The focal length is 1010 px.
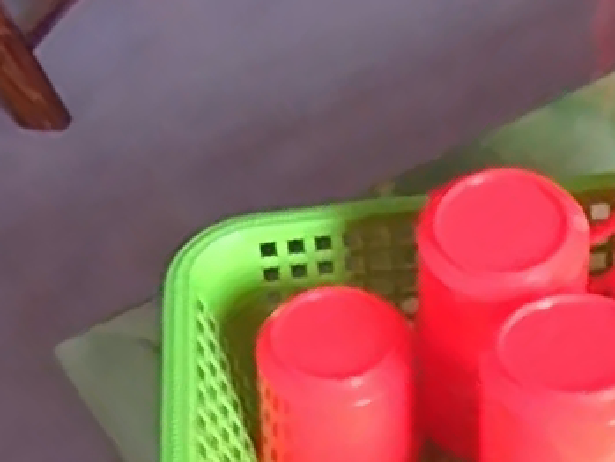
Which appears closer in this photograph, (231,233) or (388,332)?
(388,332)

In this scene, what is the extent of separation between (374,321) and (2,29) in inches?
40.89

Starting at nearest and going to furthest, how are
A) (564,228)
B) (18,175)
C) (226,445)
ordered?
(564,228), (226,445), (18,175)

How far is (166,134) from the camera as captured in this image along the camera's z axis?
5.229 ft

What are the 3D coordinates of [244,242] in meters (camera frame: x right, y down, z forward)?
(-0.029, 0.005, 0.468)

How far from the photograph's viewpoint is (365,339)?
40.7 cm

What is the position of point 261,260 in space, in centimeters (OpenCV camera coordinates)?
(-2.1, 1.4, 47.6)

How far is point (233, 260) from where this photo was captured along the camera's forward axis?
46.9cm

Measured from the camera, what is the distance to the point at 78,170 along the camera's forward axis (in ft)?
5.122

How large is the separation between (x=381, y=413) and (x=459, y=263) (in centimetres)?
7.1

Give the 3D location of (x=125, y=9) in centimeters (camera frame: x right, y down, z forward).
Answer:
(-29.7, -36.2, 167.2)

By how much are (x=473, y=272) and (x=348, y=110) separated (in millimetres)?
1249

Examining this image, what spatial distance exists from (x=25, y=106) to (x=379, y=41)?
0.559 metres

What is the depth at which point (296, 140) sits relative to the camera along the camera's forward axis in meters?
1.576

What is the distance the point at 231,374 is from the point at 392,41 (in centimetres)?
121.3

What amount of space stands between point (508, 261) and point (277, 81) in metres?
1.279

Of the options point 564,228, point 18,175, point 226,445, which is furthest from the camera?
point 18,175

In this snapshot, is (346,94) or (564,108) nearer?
(564,108)

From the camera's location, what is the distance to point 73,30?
1.608 meters

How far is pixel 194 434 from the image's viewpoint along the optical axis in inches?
15.34

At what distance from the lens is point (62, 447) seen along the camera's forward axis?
1.034 m

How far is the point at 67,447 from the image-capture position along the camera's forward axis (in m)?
1.031

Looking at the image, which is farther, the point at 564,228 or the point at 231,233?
the point at 231,233
